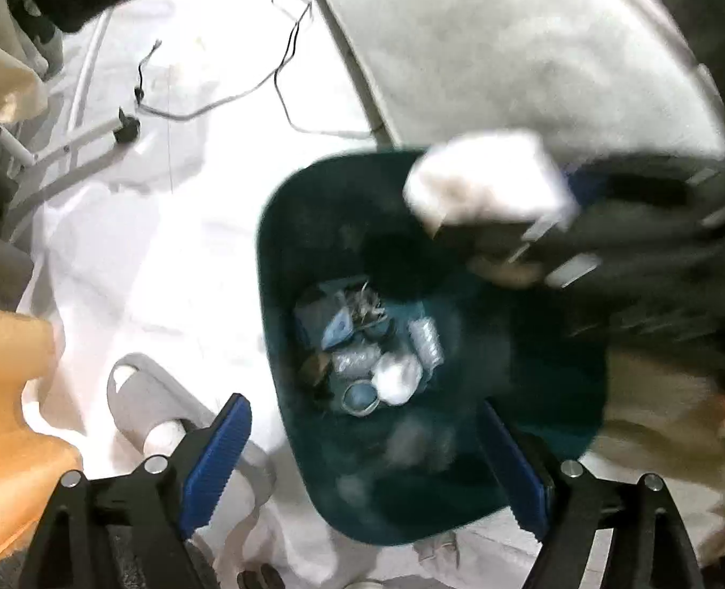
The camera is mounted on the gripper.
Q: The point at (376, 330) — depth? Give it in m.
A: ~0.425 metres
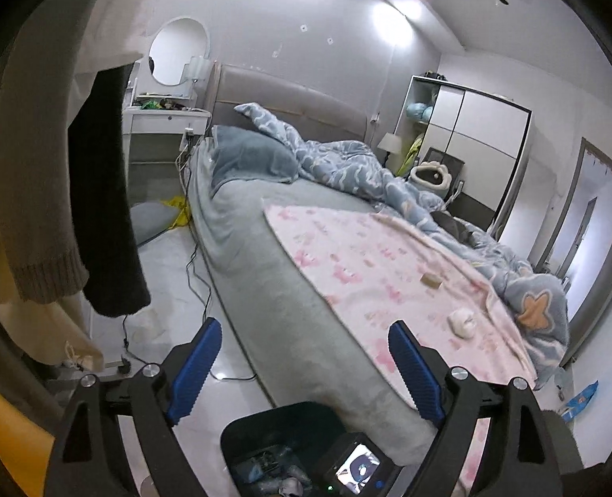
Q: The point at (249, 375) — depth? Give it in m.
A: ~0.673 metres
